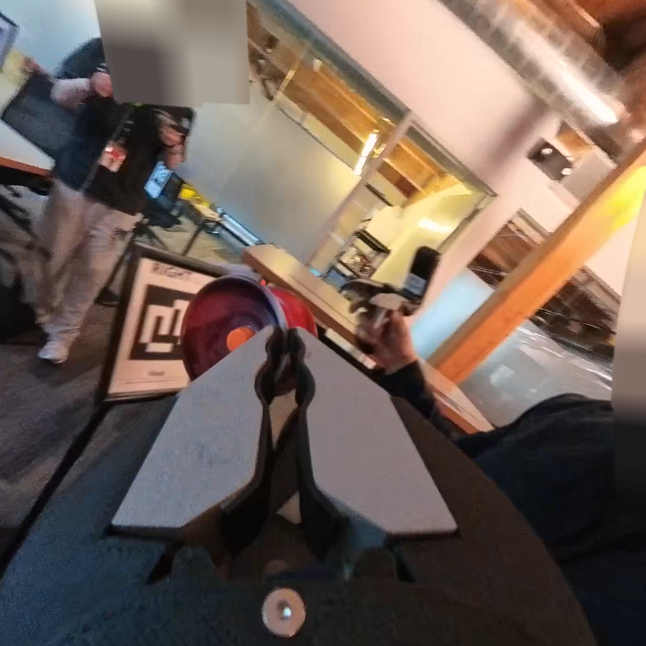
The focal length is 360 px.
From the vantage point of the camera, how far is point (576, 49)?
2.164 m

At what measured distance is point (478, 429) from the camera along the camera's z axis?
1246 millimetres

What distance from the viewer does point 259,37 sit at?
13.547 feet

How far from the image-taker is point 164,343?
27.87 inches

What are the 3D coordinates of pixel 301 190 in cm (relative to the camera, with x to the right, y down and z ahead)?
(-23.3, -111.0, 324.5)

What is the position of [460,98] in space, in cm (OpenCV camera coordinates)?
(99.4, -165.3, 305.3)

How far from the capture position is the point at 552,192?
10.479 feet

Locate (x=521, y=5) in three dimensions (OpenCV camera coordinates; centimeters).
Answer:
(95.9, -155.8, 212.2)

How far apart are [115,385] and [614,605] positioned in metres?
0.723

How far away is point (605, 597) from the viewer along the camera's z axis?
28.3 cm

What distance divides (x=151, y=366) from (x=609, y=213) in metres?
2.216

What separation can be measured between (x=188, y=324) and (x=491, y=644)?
0.476 ft

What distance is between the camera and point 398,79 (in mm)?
3035

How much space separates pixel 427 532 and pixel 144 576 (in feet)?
0.160

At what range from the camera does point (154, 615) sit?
0.042 metres

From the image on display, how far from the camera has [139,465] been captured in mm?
69
